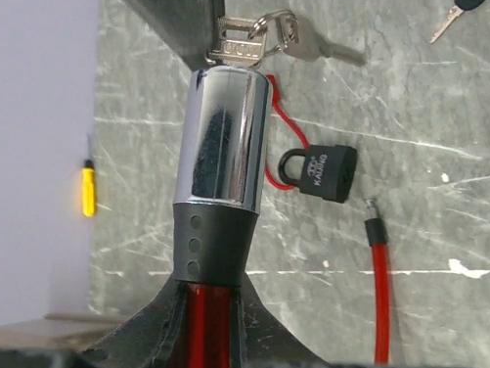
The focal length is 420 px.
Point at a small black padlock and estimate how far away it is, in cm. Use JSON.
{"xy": [328, 169], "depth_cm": 42.6}
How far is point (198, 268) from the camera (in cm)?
11.3
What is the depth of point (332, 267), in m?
0.445
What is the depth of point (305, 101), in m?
0.482
